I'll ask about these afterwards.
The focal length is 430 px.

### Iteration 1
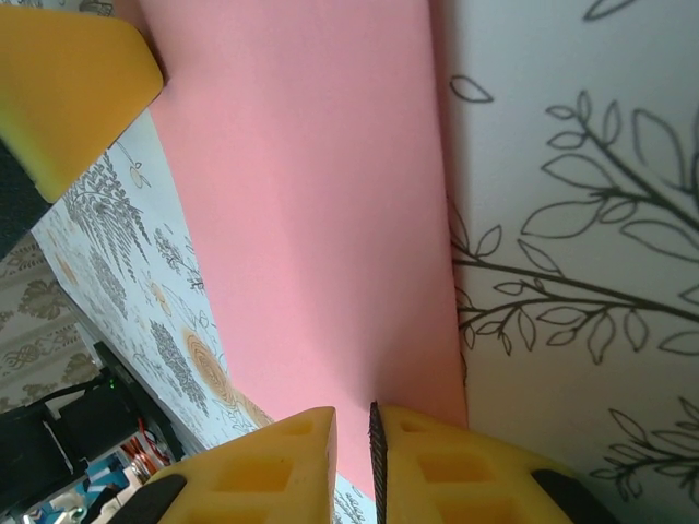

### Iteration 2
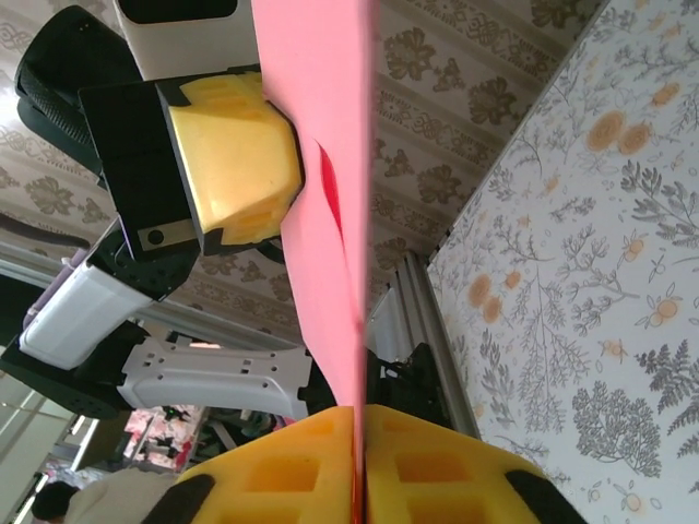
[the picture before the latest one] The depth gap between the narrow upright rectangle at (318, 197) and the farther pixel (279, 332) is 37 millimetres.
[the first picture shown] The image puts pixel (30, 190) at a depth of 77 millimetres.
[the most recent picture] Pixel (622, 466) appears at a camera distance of 267 millimetres.
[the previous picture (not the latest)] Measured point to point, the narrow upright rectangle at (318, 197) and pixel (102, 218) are 184 millimetres apart.
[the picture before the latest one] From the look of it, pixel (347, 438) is 112 millimetres from the camera.
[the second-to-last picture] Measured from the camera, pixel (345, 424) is 109 millimetres away.
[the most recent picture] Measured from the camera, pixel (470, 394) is 435 millimetres away.
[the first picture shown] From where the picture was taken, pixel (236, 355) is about 148 millimetres away.
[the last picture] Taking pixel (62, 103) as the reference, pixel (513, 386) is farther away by 173 millimetres.
